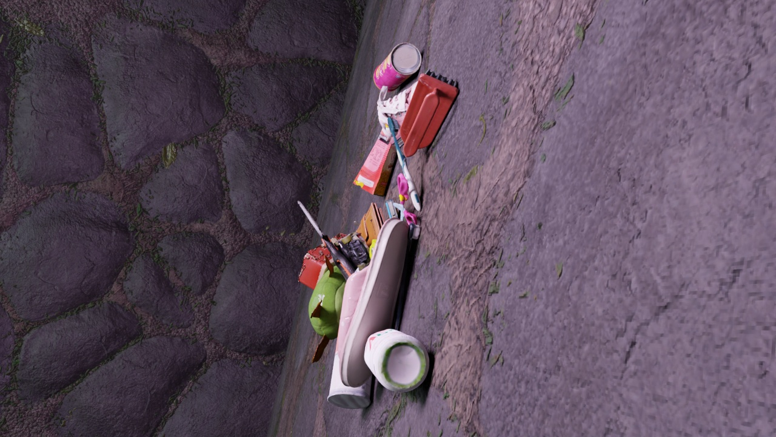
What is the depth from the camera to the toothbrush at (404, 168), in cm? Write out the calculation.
Edge pixels: (388, 117), (419, 211)
Real size parallel to the image plane ≈ 16.8 cm
Size in pixels = √((419 − 388)² + (211 − 117)²) = 99 px
Focal length ≈ 560 px
Depth = focal length × real size ÷ size in pixels = 560 × 16.8 ÷ 99 = 95.0 cm
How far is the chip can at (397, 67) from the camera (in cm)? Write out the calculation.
Edge pixels: (377, 87), (417, 47)
Real size parallel to the image plane ≈ 13.0 cm
Size in pixels = √((417 − 377)² + (87 − 47)²) = 57 px
Depth = focal length × real size ÷ size in pixels = 560 × 13.0 ÷ 57 = 127.7 cm
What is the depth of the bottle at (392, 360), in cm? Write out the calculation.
Edge pixels: (364, 360), (429, 360)
Real size parallel to the image plane ≈ 8.7 cm
Size in pixels = 429 − 364 = 65 px
Depth = focal length × real size ÷ size in pixels = 560 × 8.7 ÷ 65 = 75.0 cm
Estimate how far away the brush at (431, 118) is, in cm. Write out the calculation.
Edge pixels: (441, 75), (408, 157)
Real size parallel to the image plane ≈ 14.1 cm
Size in pixels = √((441 − 408)² + (157 − 75)²) = 88 px
Depth = focal length × real size ÷ size in pixels = 560 × 14.1 ÷ 88 = 89.7 cm
